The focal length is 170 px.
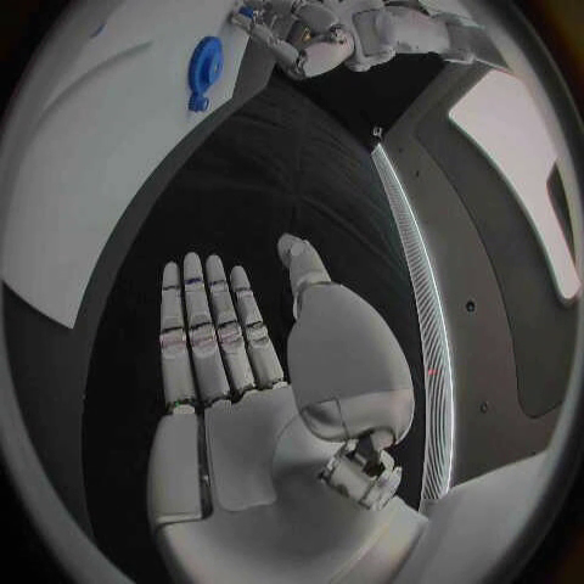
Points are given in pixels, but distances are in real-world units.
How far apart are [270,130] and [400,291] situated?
5.175 ft

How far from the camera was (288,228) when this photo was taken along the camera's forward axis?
2.838ft

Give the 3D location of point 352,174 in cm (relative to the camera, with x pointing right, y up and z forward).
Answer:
(69.5, 100.2, 151.9)

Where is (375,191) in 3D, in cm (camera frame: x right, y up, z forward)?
(106.7, 97.0, 169.5)

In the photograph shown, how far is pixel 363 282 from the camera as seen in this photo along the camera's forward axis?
1.04m

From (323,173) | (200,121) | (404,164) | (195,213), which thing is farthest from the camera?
(404,164)

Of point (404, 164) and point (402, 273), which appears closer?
point (402, 273)

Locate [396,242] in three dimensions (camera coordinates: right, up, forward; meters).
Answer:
(1.176, 0.423, 1.529)

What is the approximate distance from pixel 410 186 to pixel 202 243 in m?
2.67

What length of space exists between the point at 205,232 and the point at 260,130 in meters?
0.92

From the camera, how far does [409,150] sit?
5.964 feet

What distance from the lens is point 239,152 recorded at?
34.61 inches

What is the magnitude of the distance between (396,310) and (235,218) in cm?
126.1

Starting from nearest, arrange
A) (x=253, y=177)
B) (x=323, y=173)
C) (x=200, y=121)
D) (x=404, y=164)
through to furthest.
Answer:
1. (x=200, y=121)
2. (x=253, y=177)
3. (x=323, y=173)
4. (x=404, y=164)

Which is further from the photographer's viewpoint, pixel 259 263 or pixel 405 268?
pixel 405 268

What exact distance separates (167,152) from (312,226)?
88.5cm

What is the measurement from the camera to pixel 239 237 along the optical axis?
0.71m

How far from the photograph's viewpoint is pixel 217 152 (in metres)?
0.80

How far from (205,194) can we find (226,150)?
35.6cm

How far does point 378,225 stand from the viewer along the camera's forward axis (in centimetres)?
144.0

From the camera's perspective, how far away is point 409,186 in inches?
72.18

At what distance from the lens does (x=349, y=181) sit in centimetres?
142.2

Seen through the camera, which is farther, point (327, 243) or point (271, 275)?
point (327, 243)
